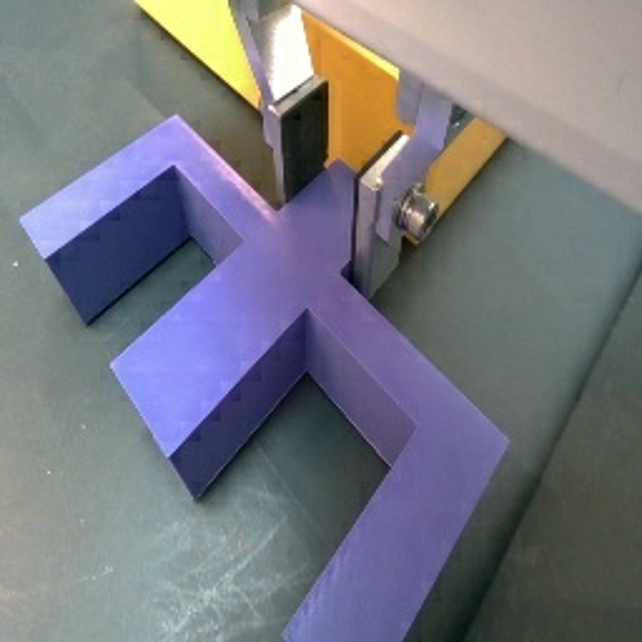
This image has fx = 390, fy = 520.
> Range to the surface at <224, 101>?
0.221 metres.
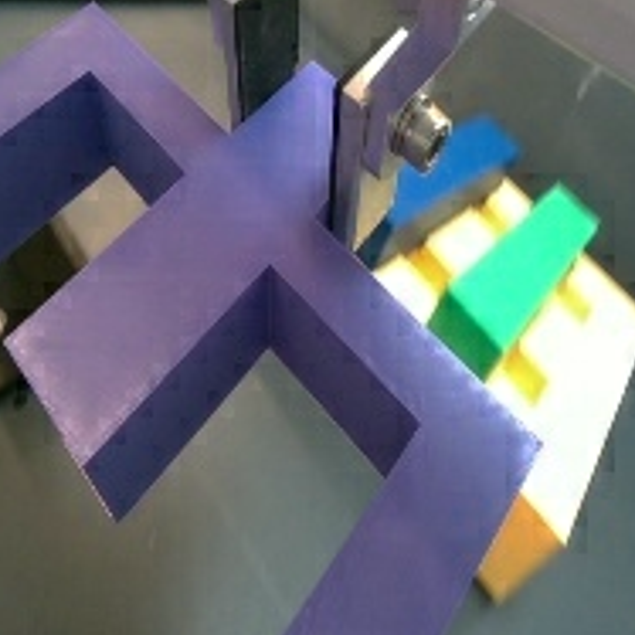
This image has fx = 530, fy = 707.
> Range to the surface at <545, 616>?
0.295 metres.
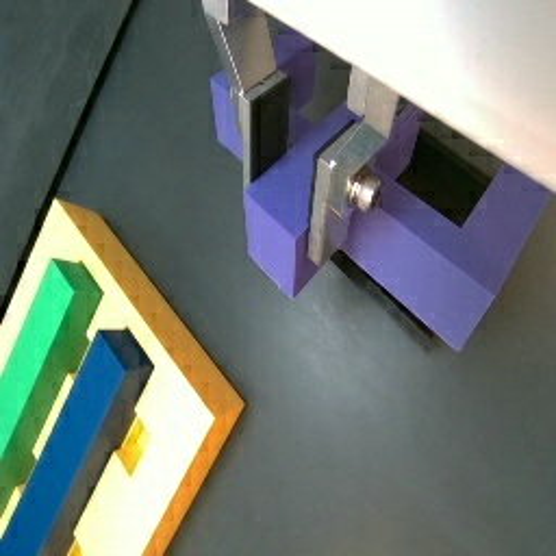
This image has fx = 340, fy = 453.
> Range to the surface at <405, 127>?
0.181 metres.
